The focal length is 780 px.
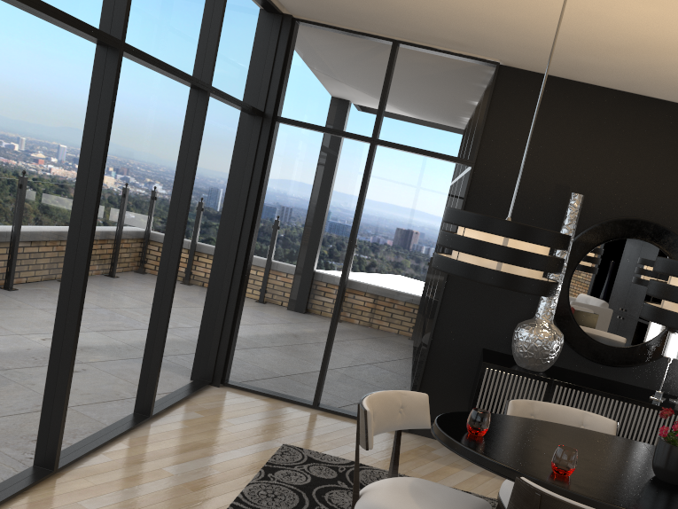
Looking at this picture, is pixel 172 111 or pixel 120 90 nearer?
pixel 120 90

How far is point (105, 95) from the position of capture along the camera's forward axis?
11.9 feet

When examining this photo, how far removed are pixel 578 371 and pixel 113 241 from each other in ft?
11.1

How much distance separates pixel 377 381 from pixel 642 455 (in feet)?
8.46

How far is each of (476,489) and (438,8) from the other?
289 centimetres

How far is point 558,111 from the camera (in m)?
5.56

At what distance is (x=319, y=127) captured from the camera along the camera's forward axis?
5.79 meters

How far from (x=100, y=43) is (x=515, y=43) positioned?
2543 millimetres

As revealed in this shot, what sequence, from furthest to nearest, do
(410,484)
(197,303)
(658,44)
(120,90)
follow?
(197,303)
(658,44)
(120,90)
(410,484)

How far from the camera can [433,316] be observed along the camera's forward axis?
18.9 feet

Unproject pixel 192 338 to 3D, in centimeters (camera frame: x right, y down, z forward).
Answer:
(-102, 59, 547)

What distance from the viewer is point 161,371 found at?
198 inches

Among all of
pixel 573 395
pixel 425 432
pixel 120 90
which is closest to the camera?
pixel 120 90

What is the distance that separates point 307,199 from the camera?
588 centimetres

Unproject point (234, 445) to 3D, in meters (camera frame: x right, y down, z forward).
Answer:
(-0.64, 1.17, 4.73)

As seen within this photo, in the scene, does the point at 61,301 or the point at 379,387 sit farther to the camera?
the point at 379,387

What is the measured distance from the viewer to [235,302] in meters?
5.88

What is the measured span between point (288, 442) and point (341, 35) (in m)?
2.88

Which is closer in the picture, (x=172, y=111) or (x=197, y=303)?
(x=172, y=111)

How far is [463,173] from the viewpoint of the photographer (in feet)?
18.7

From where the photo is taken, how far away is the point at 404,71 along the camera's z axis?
573cm

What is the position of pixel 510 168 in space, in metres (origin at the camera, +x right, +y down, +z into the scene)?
(1.22, -0.61, 5.63)

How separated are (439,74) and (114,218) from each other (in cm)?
271
